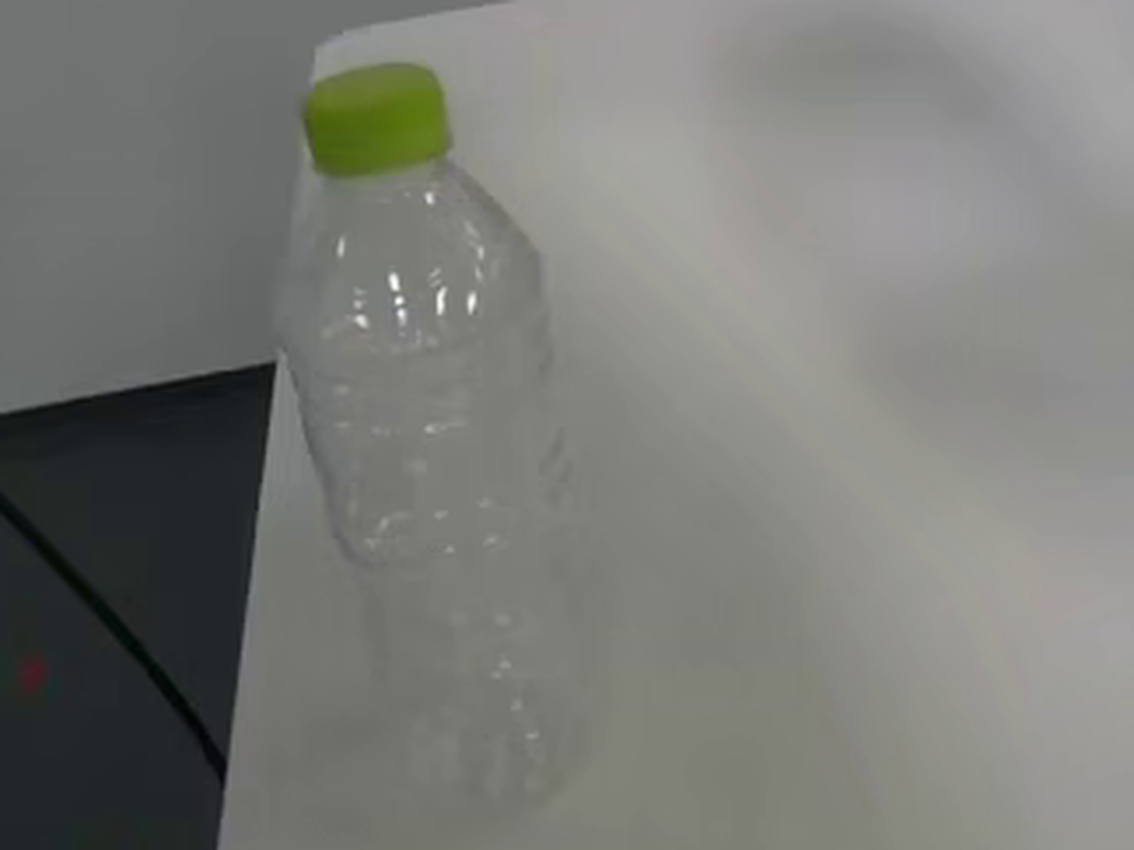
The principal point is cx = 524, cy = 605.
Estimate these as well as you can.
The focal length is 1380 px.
Locate the bottle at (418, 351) in 3D relative to the camera. Output x, y, z in cm, where the axes are x right, y down, z forward. -2.3, -5.6, 30.3
